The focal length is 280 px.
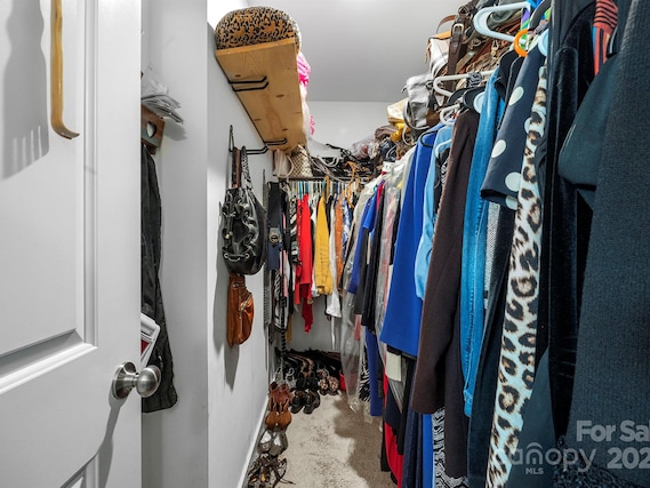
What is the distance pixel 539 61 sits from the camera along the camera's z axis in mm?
410

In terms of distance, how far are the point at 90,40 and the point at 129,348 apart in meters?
0.52

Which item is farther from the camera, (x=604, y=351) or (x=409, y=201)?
(x=409, y=201)

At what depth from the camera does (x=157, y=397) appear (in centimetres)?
91

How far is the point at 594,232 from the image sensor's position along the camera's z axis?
9.0 inches

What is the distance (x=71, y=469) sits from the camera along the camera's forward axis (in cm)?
39

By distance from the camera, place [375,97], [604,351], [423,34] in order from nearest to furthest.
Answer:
1. [604,351]
2. [423,34]
3. [375,97]

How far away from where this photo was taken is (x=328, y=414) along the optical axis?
2031 mm

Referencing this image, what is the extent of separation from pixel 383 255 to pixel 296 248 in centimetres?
124

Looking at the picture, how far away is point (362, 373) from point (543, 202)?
1393mm

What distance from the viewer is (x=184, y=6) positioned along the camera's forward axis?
37.9 inches

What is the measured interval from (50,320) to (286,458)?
165cm

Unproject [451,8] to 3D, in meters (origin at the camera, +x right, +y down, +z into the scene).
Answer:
(0.75, -1.39, 1.66)

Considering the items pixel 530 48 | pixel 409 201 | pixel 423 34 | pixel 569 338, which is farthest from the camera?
pixel 423 34

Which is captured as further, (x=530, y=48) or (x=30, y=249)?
(x=530, y=48)

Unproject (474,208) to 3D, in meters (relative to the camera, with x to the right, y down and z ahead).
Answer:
(0.29, -0.07, 0.55)

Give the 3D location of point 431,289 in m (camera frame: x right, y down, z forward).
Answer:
(0.22, 0.09, 0.58)

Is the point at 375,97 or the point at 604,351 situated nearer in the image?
the point at 604,351

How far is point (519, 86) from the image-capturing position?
42cm

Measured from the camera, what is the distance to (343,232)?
2344 millimetres

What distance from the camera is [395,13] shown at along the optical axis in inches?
66.4

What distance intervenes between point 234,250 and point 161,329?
349mm

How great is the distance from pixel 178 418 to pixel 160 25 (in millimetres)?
1358
